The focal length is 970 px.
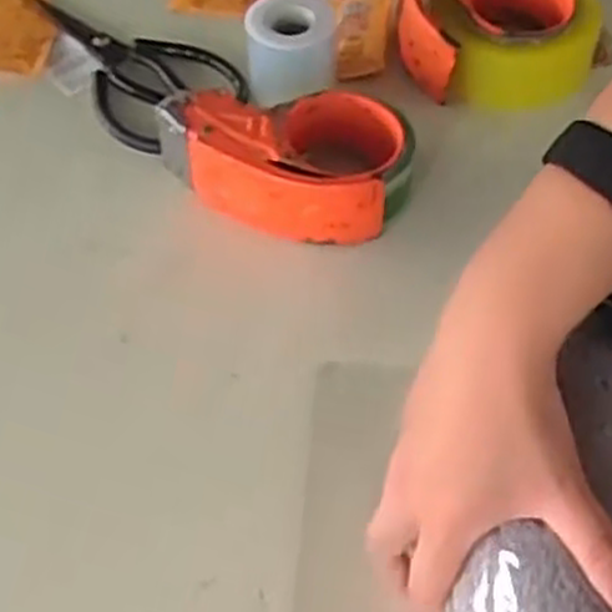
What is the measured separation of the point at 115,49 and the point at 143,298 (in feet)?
0.81

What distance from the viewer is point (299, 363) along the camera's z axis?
580mm

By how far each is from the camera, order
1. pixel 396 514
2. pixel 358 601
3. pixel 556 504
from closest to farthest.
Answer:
1. pixel 556 504
2. pixel 396 514
3. pixel 358 601

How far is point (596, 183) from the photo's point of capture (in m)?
0.38

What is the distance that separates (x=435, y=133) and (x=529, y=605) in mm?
400

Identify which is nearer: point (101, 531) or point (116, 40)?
point (101, 531)

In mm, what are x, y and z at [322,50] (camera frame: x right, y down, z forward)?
(12, -181, 676)

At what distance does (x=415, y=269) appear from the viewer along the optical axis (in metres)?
0.63

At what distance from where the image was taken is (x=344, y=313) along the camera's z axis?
598 mm

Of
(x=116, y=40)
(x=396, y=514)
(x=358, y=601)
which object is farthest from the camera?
(x=116, y=40)

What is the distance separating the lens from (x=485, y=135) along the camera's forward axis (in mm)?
722

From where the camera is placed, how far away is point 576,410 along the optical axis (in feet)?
1.41

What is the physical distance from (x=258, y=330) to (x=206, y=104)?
0.508ft

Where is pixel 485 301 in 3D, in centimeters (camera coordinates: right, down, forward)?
(7.4, -0.2, 39.9)

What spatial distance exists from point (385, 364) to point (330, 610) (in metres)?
0.15

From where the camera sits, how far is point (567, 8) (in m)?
0.70

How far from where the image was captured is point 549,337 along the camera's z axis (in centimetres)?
39.1

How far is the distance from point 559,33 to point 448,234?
17.3 centimetres

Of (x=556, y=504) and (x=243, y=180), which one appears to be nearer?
(x=556, y=504)

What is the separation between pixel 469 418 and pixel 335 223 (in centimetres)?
23.0

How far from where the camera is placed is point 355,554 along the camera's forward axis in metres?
0.51

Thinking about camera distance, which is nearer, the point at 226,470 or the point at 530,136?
the point at 226,470

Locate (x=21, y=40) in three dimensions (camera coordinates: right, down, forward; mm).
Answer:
(-221, -206, 744)
